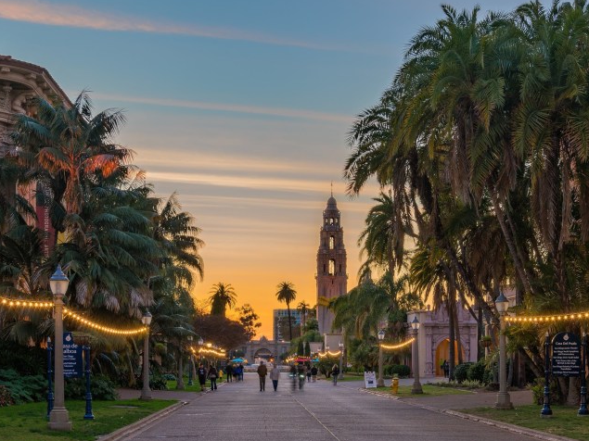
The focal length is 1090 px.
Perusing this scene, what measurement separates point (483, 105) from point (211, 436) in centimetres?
1390

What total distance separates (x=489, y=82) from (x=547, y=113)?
198cm

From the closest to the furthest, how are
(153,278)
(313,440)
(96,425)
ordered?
(313,440), (96,425), (153,278)

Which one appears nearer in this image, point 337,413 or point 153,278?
point 337,413

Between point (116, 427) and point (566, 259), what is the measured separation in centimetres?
1667

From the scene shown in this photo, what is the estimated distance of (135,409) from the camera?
36.5 metres

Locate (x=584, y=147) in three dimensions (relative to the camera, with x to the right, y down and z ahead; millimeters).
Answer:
(8162, -2047, 30462)

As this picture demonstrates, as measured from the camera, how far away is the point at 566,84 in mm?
32401

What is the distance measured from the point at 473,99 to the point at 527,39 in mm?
3433

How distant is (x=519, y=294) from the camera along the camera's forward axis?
42702mm

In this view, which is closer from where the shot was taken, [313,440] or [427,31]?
[313,440]

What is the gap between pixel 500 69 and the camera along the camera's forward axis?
33.6 m

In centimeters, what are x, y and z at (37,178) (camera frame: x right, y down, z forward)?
(-982, -161, 4176)

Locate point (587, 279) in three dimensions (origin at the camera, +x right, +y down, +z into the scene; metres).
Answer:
(9.49, 1.91, 35.10)

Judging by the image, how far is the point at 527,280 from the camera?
3609cm

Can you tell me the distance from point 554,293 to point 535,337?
159 cm

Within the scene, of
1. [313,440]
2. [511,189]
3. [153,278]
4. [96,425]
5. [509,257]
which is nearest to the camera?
[313,440]

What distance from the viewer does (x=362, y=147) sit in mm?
43586

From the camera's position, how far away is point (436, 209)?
40605 millimetres

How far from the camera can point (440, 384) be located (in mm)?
62557

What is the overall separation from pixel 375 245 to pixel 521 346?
699 inches

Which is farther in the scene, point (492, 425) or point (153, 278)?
point (153, 278)

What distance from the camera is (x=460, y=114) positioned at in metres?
35.1
